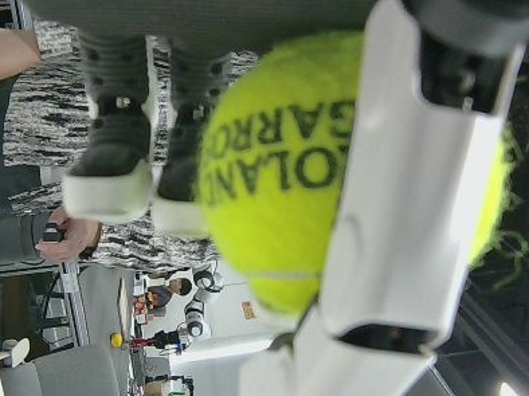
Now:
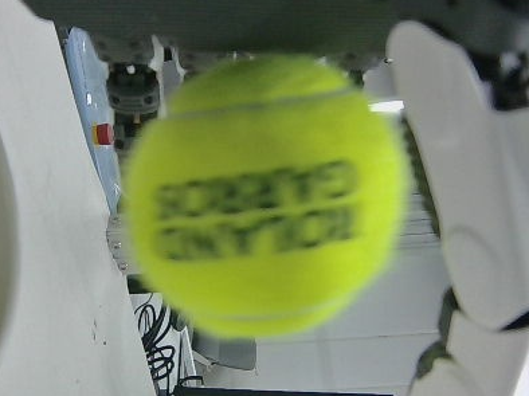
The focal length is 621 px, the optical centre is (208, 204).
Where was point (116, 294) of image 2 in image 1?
out of view
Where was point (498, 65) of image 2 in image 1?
on the gripper
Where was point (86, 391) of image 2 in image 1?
out of view
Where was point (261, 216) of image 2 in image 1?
moved
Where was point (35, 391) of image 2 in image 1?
out of view
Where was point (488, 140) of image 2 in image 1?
moved
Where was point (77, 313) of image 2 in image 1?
out of view
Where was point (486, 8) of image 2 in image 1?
on the gripper
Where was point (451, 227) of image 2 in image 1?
on the gripper
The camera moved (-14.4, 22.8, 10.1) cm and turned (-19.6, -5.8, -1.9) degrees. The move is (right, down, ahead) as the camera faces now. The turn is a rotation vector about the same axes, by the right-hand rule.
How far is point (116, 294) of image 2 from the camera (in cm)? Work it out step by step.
Same point in image 1: out of view, so can't triangulate
Estimated depth ≈ 68.4 cm
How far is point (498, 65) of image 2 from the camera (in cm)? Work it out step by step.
Same point in image 1: it moves with the camera, so can't triangulate
Estimated depth ≈ 7.4 cm
